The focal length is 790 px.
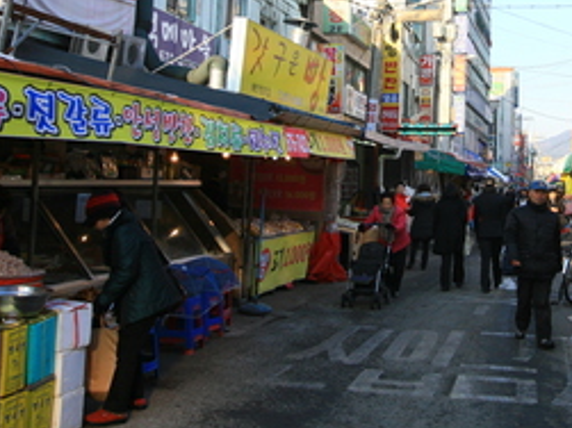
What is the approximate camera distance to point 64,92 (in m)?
6.63

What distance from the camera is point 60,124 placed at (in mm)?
6529

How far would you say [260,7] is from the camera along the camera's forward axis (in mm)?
20635

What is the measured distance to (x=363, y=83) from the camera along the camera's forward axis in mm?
28623

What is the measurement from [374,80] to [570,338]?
18161mm

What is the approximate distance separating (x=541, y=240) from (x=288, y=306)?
4619 mm

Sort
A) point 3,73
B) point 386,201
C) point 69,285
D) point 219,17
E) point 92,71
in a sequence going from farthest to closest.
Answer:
point 219,17 → point 386,201 → point 92,71 → point 69,285 → point 3,73

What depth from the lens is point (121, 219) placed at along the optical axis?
22.5 feet

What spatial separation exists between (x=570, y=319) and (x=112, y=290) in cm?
798

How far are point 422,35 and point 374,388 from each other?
3819cm

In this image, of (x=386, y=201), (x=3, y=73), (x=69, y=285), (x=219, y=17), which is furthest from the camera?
(x=219, y=17)

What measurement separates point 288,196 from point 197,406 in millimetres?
9084

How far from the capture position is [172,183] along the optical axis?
11562 mm

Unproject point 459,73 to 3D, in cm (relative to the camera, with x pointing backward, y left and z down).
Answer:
(-4947, -1116, -902)

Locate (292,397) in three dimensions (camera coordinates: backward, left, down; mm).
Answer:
(-7592, -105, 1629)

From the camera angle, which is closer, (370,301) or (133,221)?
(133,221)

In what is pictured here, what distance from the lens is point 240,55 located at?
566 inches

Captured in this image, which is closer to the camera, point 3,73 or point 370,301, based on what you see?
point 3,73

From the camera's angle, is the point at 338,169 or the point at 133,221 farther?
the point at 338,169

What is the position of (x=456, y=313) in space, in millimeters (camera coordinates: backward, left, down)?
(-12243, -2650, 1497)

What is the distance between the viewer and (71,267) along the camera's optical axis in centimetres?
886

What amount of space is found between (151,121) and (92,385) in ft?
7.92

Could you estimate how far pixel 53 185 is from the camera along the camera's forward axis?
9161 mm
